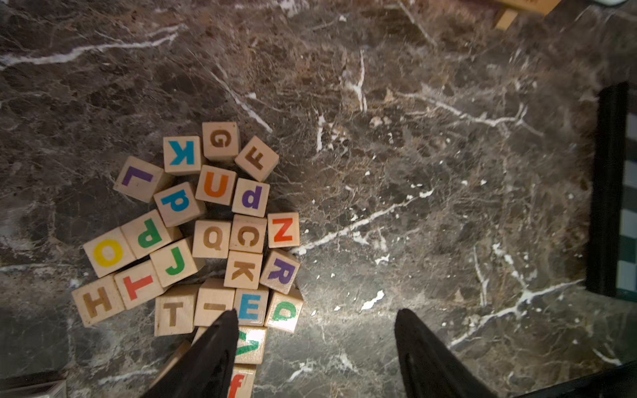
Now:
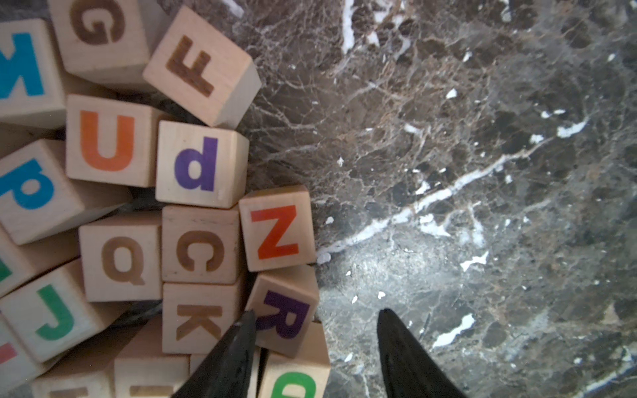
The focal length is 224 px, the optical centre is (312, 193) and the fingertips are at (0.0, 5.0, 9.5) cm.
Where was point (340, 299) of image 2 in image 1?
[310, 276]
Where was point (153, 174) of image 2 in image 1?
[232, 200]
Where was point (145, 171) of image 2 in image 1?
[229, 198]
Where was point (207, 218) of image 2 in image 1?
[253, 221]
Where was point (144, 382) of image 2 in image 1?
[211, 302]
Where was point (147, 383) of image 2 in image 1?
[213, 302]
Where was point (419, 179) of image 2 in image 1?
[352, 213]
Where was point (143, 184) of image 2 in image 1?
[227, 203]
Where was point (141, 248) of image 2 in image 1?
[222, 232]
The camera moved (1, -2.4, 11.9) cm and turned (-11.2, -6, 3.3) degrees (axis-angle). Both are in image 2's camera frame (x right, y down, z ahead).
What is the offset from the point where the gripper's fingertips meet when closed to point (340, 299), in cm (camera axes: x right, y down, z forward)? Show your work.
In image 1: (310, 276)
Lens distortion: small
Without the rotation = (310, 276) rotated by (11.2, 6, -3.3) degrees = (336, 229)
Disparity in y = 229 - 299 = -70 px
Pixels from centre = 229 - 193 = 36 px
Depth = (focal length * move down - pixels from centre * move ahead) / disparity = (224 * (-2.4) - 36 * 11.9) / (-70) = (-537.6 - 428.4) / (-70) = -966 / (-70) = 13.8 cm
Right of the camera ≈ 1.7 cm
Down from the camera ≈ 6.1 cm
Offset = (right, down, depth) - fingertips = (1.7, 6.1, 13.8) - (0.0, 5.0, 9.5) = (1.7, 1.1, 4.3) cm
Between the fingers? no
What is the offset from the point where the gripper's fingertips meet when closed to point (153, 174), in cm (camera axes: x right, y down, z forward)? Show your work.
In image 1: (232, 200)
Lens distortion: small
Without the rotation = (232, 200) rotated by (11.2, 6, -3.3) degrees = (256, 160)
Disparity in x = 256 - 153 = 103 px
Pixels from centre = 256 - 312 = -56 px
Depth = (focal length * move right - pixels from centre * move ahead) / disparity = (224 * 1 - (-56) * 11.9) / 103 = (224 - (-666.4)) / 103 = 890.4 / 103 = 8.6 cm
Right of the camera = (x - centre x) * depth / focal length = (153 - 312) * 8.6 / 224 = -6.1 cm
Down from the camera = (y - centre y) * depth / focal length = (174 - 193) * 8.6 / 224 = -0.7 cm
Offset = (right, down, depth) - fingertips = (-6.1, -0.7, 8.6) - (0.0, 5.0, 9.5) = (-6.1, -5.7, -0.9) cm
Between the fingers? no
